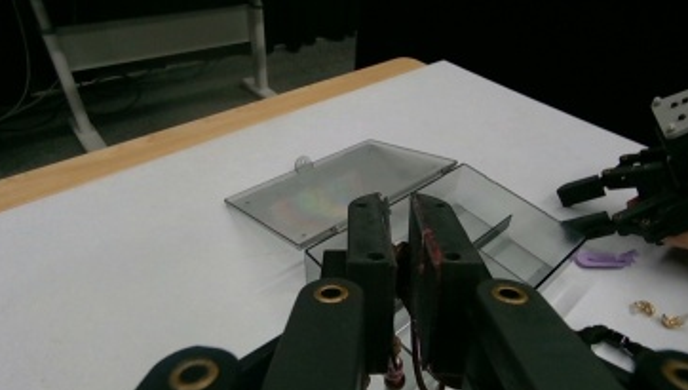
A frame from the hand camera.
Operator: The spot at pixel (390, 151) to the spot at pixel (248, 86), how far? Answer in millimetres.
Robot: 1654 mm
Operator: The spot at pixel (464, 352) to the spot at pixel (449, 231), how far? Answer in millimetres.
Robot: 25 mm
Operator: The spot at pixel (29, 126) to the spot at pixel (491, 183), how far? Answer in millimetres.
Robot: 1844 mm
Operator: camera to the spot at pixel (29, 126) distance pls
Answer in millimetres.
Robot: 1610 mm
